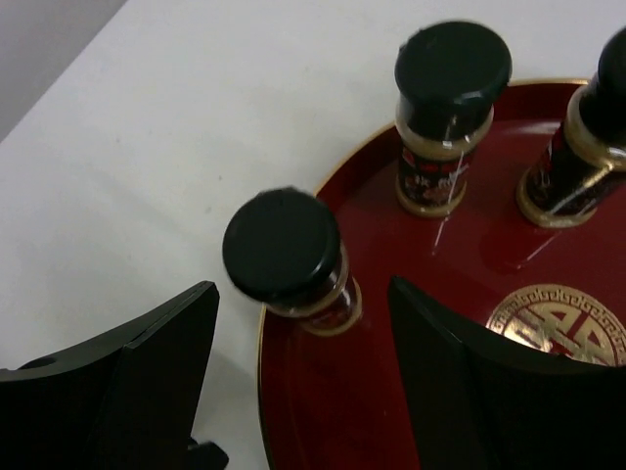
Q: Which lies at a shorter distance from the camera: pixel (146, 315) or pixel (412, 217)? Use a full sentence.
A: Looking at pixel (146, 315) and pixel (412, 217), the camera sits closer to pixel (146, 315).
Q: Which lies at a shorter distance from the camera: pixel (544, 349) or pixel (406, 311)? Use a full sentence.
A: Looking at pixel (544, 349) and pixel (406, 311), the camera sits closer to pixel (406, 311).
Q: Which lies at a shorter distance from the camera: pixel (290, 44) or pixel (361, 382)? Use a full sentence.
A: Looking at pixel (290, 44) and pixel (361, 382), the camera sits closer to pixel (361, 382).
